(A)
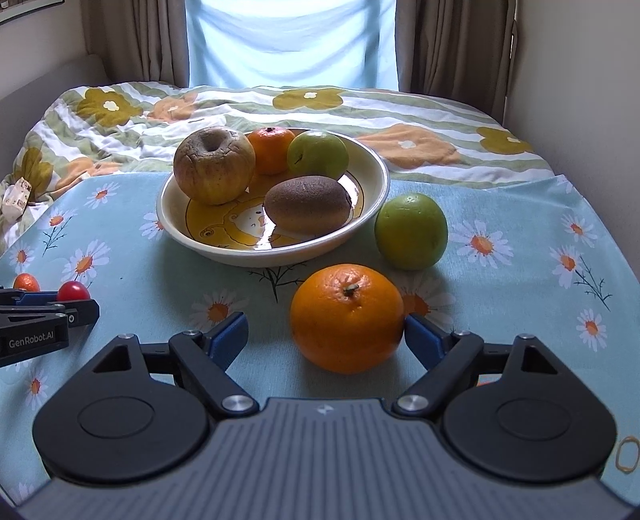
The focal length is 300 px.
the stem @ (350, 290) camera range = 141 millimeters
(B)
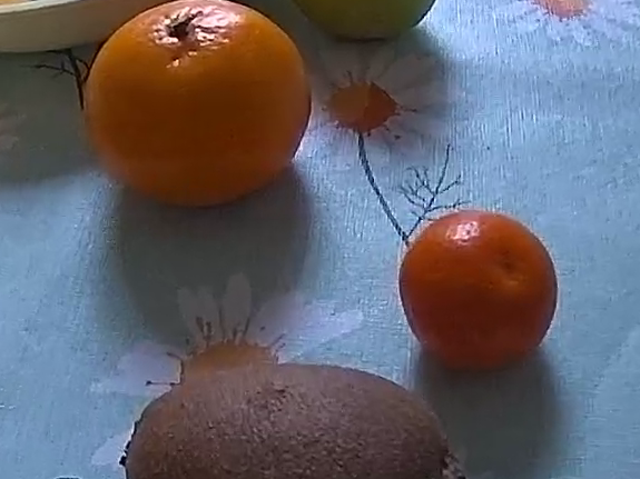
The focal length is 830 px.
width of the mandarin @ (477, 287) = 36 millimeters
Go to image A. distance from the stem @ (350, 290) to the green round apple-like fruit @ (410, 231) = 71 millimeters
